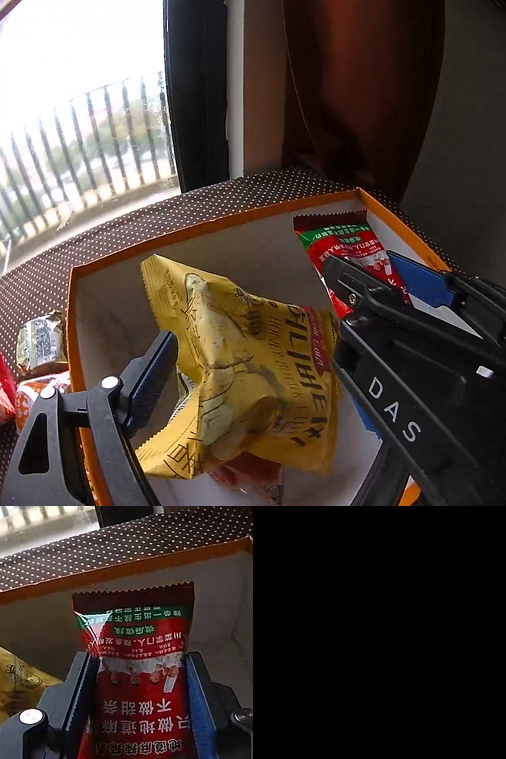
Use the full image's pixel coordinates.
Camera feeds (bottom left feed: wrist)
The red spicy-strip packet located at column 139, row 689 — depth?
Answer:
Depth: 10.4 cm.
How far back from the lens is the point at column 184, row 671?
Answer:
It's 10.7 cm away.
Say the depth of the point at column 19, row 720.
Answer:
I'd say 7.8 cm.
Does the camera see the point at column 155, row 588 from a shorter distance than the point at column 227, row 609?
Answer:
yes
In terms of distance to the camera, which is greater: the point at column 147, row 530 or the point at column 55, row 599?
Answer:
The point at column 147, row 530 is more distant.
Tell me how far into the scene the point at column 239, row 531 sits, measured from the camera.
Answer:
Approximately 38.4 cm.
